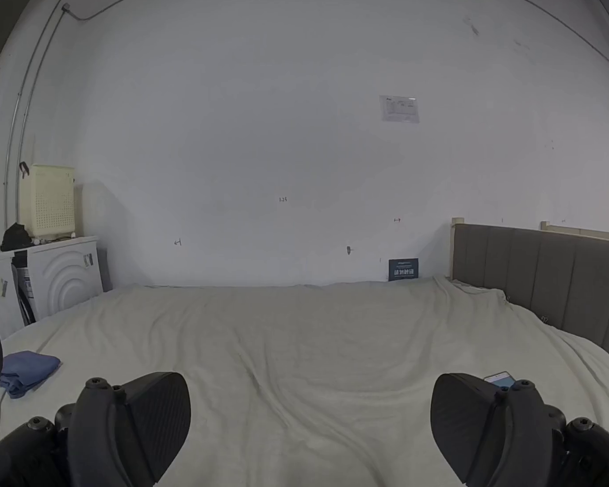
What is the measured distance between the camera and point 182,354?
0.592 metres

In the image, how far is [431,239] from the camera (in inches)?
51.06

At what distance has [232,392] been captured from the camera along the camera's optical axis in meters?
0.455

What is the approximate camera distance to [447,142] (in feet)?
4.063

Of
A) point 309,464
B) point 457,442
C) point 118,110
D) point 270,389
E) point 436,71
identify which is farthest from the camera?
point 118,110

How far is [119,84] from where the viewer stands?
4.200 feet

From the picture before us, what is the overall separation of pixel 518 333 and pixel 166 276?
67.08 inches

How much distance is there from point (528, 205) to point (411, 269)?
98.7cm

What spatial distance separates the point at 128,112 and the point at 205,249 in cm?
114.7

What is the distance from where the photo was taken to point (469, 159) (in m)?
1.238

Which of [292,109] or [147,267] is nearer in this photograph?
[292,109]

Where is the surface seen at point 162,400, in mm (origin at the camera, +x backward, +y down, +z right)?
(-71, 56, -52)

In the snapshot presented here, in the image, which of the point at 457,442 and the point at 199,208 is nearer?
the point at 457,442

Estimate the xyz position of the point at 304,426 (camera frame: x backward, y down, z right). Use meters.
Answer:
(-0.365, 0.321, -0.002)

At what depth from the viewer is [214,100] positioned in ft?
4.198

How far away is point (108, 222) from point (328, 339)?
1.634m

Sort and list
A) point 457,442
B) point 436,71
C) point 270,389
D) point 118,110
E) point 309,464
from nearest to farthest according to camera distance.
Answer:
1. point 457,442
2. point 309,464
3. point 270,389
4. point 436,71
5. point 118,110

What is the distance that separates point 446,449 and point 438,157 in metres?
1.496

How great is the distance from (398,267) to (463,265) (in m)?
0.360

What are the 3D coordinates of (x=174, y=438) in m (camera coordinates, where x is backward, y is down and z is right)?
(-0.068, 0.073, -0.050)

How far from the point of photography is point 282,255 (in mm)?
1343

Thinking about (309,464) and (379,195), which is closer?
(309,464)

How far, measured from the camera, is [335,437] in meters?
0.337
